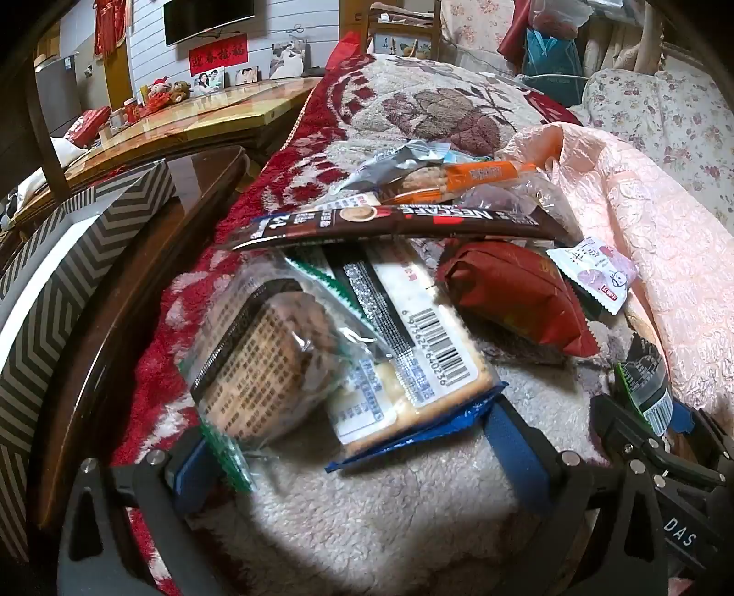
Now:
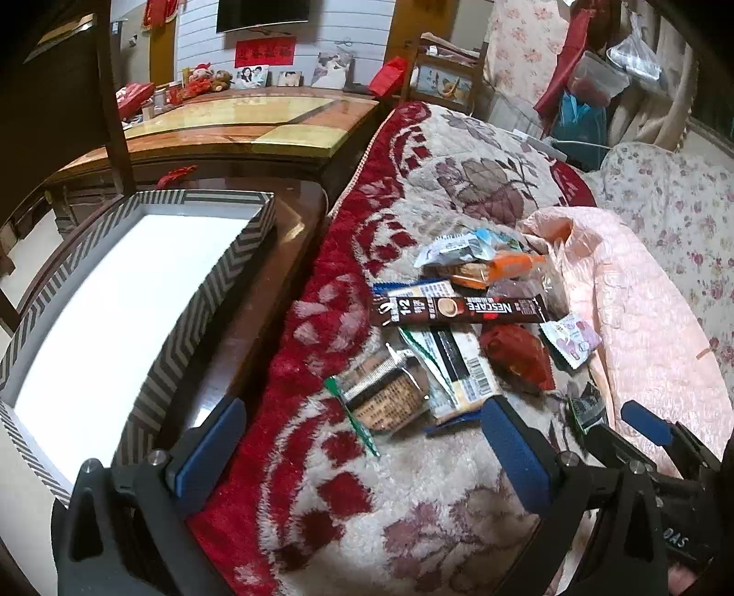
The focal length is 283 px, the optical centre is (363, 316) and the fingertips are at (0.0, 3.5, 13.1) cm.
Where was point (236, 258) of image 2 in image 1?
[107, 237]
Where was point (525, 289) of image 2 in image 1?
[514, 197]
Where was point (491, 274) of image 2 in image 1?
[452, 183]
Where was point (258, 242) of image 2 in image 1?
[144, 217]
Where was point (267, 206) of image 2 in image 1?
[153, 173]
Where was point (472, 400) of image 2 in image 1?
[425, 398]
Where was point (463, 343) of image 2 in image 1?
[398, 284]
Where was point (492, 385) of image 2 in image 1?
[469, 362]
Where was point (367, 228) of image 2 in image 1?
[289, 175]
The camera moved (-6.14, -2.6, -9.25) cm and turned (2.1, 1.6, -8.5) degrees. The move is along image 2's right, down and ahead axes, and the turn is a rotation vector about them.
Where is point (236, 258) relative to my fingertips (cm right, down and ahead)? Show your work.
Same point in image 1: (107, 237)
Lens distortion: too large to triangulate
Depth by eye: about 21.6 cm
Right of the camera: about -10.6 cm
Down from the camera: about -4.8 cm
Offset = (right, down, depth) - fingertips = (-10.6, -4.8, 21.6) - (0.0, 3.5, 13.1) = (-10.6, -8.3, 8.5) cm
Between the fingers? no
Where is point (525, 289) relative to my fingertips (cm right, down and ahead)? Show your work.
Same point in image 1: (514, 197)
Lens distortion: too large to triangulate
Depth by eye: about 23.4 cm
Right of the camera: about 15.3 cm
Down from the camera: about -2.6 cm
Offset = (right, down, depth) - fingertips = (15.3, -2.6, 23.4) - (0.0, 3.5, 13.1) = (15.3, -6.1, 10.3) cm
Between the fingers? no
